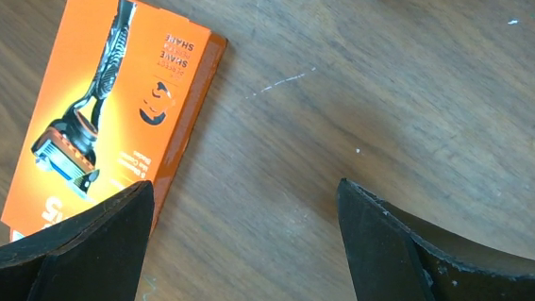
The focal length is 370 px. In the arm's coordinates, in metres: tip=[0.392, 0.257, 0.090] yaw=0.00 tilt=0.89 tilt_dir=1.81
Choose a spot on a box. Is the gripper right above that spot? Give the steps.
Box: at (131, 67)
Spot straight below the gripper: (280, 171)
Offset right in the image ≈ -0.085 m
Offset up in the image ≈ 0.062 m
Image right, in the arm's axes = (cos(yaw), sin(yaw)) = (cos(0.00), sin(0.00)) = (1.000, 0.000)
Image up, in the arm's axes = (-sin(yaw), cos(yaw)) = (0.000, 1.000)
Move = offset right · image right + offset up · image up = -0.085 · (1.000, 0.000) + 0.062 · (0.000, 1.000) = (-0.085, 0.062) m
Goal = tip + move = (0.392, 0.257) + (-0.085, 0.062) = (0.307, 0.319) m
Length of the move = √((-0.085)² + 0.062²) = 0.105 m
Lined up (within 0.02 m)? 0.105 ≥ 0.02, so no
